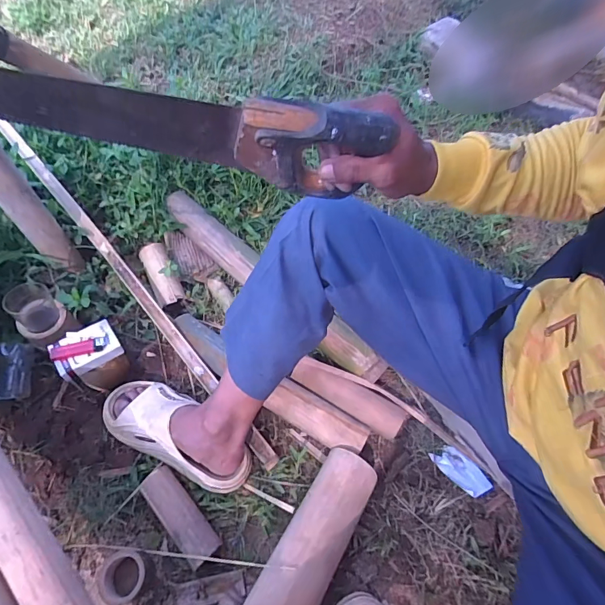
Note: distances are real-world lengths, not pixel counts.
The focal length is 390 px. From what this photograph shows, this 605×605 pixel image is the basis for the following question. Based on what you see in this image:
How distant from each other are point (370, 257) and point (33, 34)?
1296 mm

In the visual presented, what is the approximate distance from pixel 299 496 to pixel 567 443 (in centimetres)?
46.3

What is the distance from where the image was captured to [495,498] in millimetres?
672

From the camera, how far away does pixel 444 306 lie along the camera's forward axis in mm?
477

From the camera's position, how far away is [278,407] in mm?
690

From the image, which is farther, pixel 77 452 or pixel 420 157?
pixel 77 452

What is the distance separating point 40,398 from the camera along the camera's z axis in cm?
71.9

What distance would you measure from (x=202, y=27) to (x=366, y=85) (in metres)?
0.527

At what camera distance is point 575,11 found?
1542mm

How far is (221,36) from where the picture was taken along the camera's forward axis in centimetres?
118.5

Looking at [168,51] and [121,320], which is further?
[168,51]

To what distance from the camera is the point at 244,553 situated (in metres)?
0.609

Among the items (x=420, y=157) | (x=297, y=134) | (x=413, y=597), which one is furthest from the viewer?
(x=413, y=597)

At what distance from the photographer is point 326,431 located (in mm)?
668

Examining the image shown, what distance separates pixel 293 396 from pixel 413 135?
476 millimetres

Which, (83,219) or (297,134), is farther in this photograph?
(83,219)

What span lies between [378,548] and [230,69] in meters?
1.200

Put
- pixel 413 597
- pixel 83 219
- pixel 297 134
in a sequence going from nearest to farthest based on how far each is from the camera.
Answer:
pixel 297 134
pixel 413 597
pixel 83 219

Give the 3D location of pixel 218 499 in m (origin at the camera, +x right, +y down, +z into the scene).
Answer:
(-0.137, 0.319, 0.638)

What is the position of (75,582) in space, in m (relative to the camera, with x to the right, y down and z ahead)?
(-0.258, 0.318, 0.447)

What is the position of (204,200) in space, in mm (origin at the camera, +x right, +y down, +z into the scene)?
(-227, -236, 905)

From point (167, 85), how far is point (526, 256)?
3.462 feet

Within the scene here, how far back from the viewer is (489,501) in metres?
0.670
